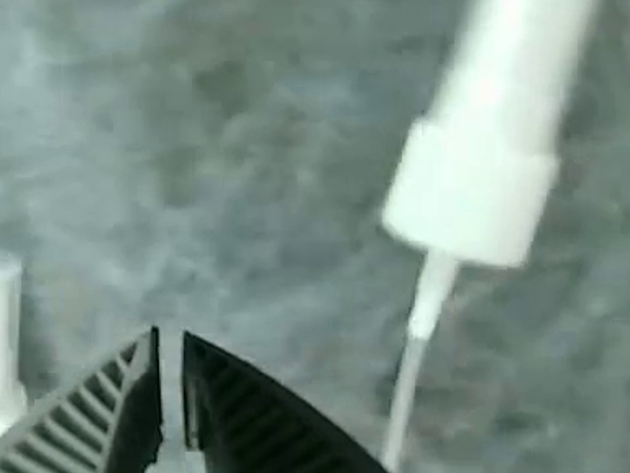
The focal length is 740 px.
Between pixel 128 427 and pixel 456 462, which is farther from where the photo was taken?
pixel 456 462

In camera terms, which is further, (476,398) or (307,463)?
(476,398)

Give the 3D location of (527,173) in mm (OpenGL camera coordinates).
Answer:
(30, 9, -108)

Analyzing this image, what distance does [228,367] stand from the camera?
11.8cm

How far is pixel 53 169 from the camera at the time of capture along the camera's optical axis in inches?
4.59

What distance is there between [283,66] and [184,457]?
0.072 metres

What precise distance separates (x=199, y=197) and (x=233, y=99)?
0.055ft

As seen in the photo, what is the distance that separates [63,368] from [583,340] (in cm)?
9.2

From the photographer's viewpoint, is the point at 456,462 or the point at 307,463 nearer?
the point at 307,463

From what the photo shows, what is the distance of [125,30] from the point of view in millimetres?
111

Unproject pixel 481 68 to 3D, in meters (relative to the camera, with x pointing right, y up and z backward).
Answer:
(0.023, 0.023, -0.107)

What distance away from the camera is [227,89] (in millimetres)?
116

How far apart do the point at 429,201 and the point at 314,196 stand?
0.021 m

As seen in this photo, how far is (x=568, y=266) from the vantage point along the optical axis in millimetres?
130

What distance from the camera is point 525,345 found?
0.134 m

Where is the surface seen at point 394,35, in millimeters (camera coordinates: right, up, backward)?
(12, 30, -116)

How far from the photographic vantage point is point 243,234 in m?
0.123

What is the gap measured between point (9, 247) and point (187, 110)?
0.038 metres

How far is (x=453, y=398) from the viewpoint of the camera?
0.446 ft

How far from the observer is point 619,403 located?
0.458 feet
